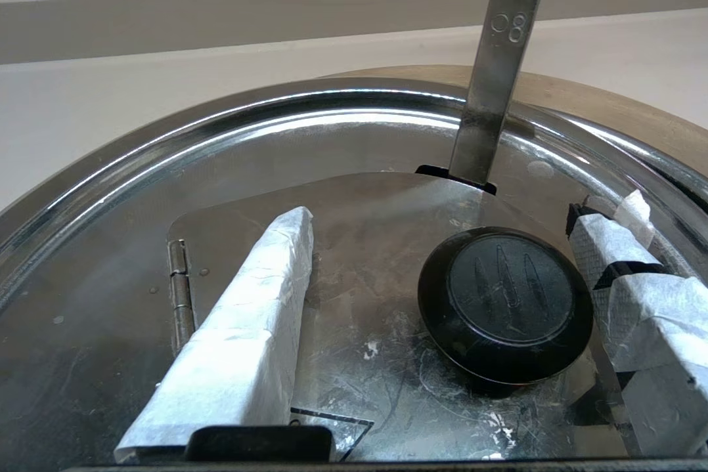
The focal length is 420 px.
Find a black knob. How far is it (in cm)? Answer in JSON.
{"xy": [506, 306], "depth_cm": 9.7}
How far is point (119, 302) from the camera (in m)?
0.113
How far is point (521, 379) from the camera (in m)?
0.093
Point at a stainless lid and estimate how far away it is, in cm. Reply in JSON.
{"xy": [354, 217], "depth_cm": 12.5}
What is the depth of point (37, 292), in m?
0.114
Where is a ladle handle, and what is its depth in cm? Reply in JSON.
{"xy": [490, 92], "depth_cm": 13.5}
